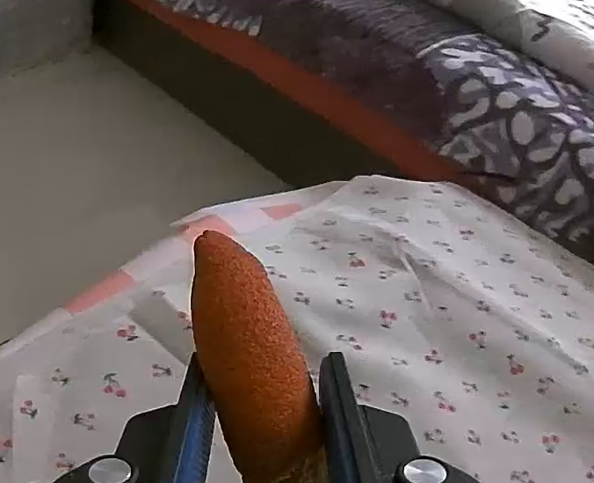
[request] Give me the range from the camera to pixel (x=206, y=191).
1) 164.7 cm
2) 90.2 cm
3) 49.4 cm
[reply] 2
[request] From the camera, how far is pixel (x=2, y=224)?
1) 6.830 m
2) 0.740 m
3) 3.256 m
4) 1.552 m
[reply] 2
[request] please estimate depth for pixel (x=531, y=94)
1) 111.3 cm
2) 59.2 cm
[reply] 2
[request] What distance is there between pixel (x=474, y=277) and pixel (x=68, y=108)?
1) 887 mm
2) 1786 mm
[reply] 1
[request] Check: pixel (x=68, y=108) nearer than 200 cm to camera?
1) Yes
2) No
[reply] 1
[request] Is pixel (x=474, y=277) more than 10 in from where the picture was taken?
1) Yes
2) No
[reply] 1
